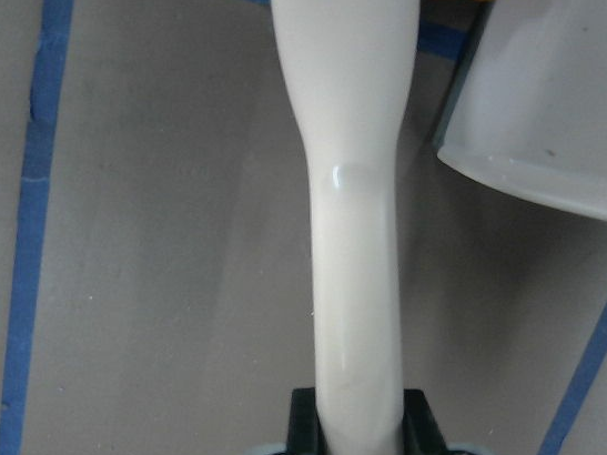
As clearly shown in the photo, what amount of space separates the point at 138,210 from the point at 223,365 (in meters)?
0.077

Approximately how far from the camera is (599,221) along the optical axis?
0.204m

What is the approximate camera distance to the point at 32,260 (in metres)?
0.209

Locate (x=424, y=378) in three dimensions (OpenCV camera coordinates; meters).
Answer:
(0.054, 0.068, 0.229)

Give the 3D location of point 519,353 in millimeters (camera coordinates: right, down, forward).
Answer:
(95, 56, 225)

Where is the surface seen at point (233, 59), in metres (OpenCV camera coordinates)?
(-0.024, -0.058, 0.183)

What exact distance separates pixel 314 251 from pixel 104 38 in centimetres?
10.7

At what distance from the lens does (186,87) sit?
187mm

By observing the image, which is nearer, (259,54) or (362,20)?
(362,20)

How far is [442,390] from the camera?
0.231m

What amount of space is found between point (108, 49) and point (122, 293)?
9.4 cm

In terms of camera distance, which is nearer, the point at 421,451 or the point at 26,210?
the point at 421,451

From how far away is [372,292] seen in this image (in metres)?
0.135

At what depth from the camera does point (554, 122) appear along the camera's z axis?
18.4 centimetres

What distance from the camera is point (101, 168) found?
19.7 cm

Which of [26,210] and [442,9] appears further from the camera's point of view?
[26,210]

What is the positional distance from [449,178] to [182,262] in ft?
0.361

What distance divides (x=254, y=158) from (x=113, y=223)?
6.1cm

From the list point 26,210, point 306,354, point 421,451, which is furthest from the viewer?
point 306,354

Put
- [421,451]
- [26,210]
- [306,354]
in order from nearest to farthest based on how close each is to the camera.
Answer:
[421,451]
[26,210]
[306,354]

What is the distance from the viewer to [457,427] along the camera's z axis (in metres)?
0.239

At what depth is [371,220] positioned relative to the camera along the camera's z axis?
0.446 ft
